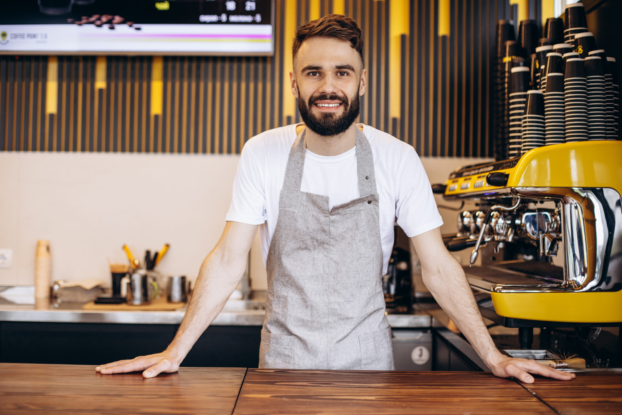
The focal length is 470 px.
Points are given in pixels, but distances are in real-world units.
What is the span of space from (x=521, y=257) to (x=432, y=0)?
1400mm

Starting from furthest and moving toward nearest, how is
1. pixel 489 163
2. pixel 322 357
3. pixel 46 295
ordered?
pixel 46 295 → pixel 489 163 → pixel 322 357

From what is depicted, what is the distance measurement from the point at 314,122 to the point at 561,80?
88cm

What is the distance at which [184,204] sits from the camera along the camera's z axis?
7.91ft

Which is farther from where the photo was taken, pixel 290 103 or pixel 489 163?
pixel 290 103

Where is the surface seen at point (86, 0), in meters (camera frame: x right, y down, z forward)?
(-1.09, -1.01, 2.30)

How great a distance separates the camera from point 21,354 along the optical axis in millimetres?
1942

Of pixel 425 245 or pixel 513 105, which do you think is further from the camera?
pixel 513 105

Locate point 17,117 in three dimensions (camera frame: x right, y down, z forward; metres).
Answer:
(-1.51, -0.47, 2.44)

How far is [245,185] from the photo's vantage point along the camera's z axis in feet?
4.43

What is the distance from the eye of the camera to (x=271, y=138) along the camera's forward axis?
143 centimetres

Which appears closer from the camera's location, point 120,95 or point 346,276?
point 346,276

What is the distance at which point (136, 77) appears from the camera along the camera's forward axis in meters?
2.43

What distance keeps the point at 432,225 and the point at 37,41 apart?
84.0 inches

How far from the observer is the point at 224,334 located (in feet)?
6.31

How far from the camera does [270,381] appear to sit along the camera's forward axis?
0.96 metres

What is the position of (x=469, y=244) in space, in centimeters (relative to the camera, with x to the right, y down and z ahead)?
(54, 13, 162)

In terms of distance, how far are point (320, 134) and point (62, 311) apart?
1.35 meters

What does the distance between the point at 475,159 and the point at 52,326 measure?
82.3 inches

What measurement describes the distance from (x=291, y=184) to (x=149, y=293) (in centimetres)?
112

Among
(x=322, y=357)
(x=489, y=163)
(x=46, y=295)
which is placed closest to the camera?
(x=322, y=357)

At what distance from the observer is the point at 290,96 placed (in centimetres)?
242

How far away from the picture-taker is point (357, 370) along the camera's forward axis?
103 cm
